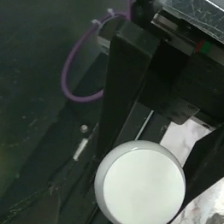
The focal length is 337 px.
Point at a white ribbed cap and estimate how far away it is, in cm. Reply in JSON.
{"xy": [139, 185], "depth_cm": 15.6}
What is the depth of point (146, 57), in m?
0.154
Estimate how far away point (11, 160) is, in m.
0.490
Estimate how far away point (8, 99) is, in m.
0.524
